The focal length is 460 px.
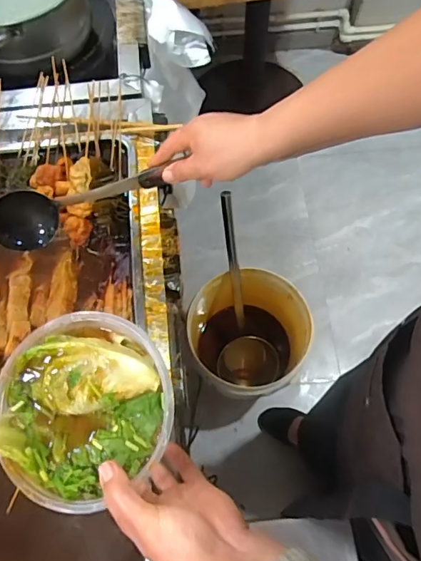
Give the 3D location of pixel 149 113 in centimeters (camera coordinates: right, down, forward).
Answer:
(-10.4, -28.5, 77.0)

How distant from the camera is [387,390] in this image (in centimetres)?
43.7

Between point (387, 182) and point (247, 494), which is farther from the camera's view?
point (387, 182)

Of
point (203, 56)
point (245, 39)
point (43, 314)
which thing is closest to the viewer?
point (43, 314)

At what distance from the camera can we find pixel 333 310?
4.965 feet

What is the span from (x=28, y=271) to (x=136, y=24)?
526mm

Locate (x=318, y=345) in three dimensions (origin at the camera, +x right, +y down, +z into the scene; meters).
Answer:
(0.343, 0.202, 1.494)

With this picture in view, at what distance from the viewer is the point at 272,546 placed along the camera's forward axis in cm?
38.3

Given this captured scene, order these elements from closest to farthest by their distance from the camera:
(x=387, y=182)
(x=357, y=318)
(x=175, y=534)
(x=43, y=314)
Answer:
(x=175, y=534), (x=43, y=314), (x=357, y=318), (x=387, y=182)

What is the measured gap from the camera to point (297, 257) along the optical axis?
62.82 inches

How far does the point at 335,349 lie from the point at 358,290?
0.225 meters

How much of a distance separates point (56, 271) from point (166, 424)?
333mm

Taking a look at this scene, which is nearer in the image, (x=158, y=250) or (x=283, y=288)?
(x=158, y=250)

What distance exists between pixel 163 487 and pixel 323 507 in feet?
0.546

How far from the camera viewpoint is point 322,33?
1.990m

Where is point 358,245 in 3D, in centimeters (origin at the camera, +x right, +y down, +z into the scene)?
(51.5, -12.7, 161.8)

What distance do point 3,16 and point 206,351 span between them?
3.575ft

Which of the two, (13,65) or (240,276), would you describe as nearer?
(13,65)

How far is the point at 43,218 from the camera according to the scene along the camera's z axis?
2.094 feet

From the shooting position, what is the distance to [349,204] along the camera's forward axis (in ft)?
5.624

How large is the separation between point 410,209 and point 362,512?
57.74 inches

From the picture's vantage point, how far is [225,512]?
0.412 meters

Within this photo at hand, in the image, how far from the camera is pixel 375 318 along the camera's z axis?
59.34 inches
